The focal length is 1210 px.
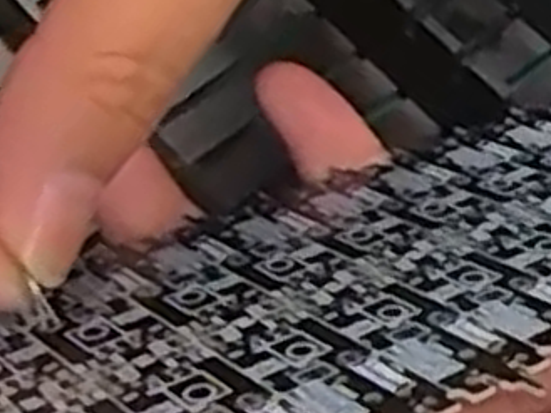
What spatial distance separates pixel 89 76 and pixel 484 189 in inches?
2.95

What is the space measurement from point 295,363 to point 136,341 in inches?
0.94

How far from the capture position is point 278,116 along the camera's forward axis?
224 millimetres

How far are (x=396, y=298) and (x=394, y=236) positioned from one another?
2.4cm

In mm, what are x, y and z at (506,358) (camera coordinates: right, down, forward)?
(30, 20, 154)

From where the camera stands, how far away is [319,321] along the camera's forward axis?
16.9 centimetres

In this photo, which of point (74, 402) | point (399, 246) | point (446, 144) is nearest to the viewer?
point (74, 402)

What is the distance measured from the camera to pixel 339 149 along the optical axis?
0.23 metres

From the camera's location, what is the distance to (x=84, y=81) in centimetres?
17.0

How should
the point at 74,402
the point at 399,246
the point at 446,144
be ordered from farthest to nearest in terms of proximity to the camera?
the point at 446,144 > the point at 399,246 > the point at 74,402

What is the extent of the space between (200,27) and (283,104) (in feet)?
0.16

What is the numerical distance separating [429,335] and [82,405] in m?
0.05

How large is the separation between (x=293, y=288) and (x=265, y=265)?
0.038ft

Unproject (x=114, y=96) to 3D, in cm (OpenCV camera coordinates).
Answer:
(-2.2, -1.5, 17.1)

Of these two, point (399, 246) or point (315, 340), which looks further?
point (399, 246)

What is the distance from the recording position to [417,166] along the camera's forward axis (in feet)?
0.73

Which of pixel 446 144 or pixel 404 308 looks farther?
pixel 446 144

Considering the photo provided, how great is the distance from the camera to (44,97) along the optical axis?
170 millimetres

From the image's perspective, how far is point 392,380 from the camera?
5.97 inches

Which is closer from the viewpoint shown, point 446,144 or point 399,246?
point 399,246

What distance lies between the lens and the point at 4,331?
174 mm

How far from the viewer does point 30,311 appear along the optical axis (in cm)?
17.5

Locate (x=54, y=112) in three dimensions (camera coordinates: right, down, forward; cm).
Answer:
(-3.0, -1.3, 17.0)
